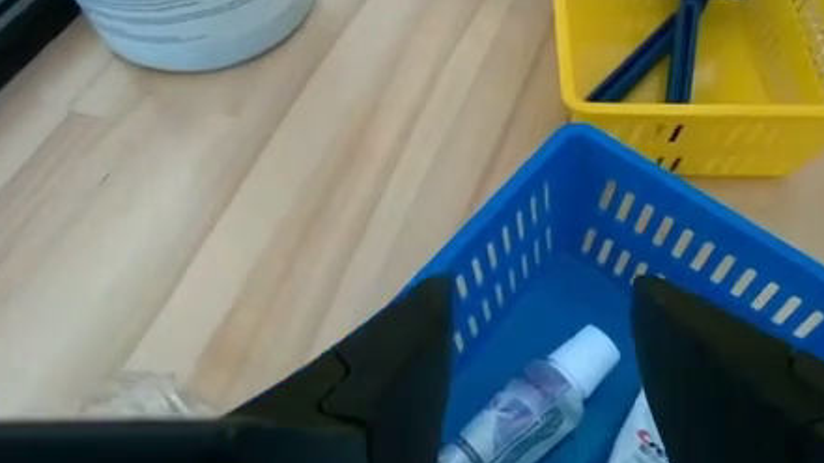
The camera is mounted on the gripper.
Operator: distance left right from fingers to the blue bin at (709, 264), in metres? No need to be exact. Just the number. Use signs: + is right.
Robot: +0.06
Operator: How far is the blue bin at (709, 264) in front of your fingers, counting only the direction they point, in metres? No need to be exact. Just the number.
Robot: 0.07
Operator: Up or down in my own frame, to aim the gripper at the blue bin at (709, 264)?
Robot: down
